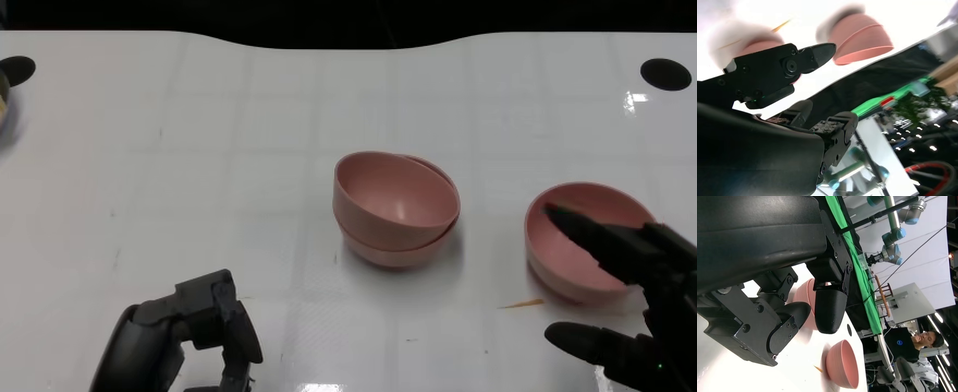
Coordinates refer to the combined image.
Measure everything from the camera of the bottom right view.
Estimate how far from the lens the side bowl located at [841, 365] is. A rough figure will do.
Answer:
Around 38 centimetres
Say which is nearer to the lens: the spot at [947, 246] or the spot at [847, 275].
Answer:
The spot at [847, 275]
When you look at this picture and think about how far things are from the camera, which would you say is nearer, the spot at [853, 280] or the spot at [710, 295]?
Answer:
The spot at [710, 295]
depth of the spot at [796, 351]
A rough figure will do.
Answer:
Around 33 centimetres
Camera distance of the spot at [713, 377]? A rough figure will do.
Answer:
Around 17 centimetres
